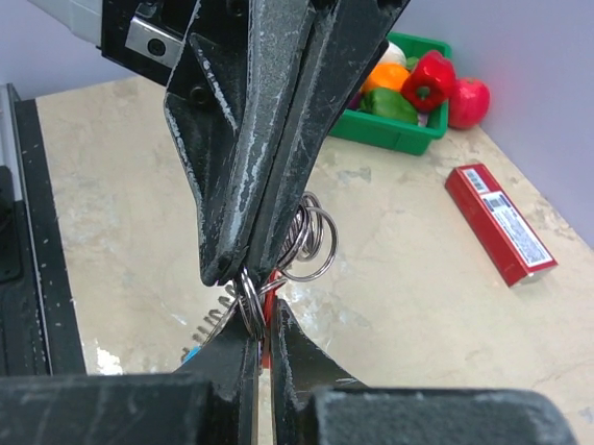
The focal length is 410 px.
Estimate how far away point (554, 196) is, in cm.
62.0
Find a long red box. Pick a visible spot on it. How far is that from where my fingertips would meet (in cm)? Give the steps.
Where the fingertips would meet: pixel (264, 305), depth ≈ 14.9 cm
Long red box: pixel (521, 257), depth ≈ 52.6 cm
Forward = object depth - fingertip depth = 52.6 - 14.9 = 37.7 cm
Right of the fingertips ≈ 32.9 cm
Down from the fingertips ≈ -1.6 cm
Distance = sqrt(forward^2 + right^2 + down^2) = sqrt(37.7^2 + 32.9^2 + (-1.6)^2) = 50.1 cm
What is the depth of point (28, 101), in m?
0.697
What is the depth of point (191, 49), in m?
0.128
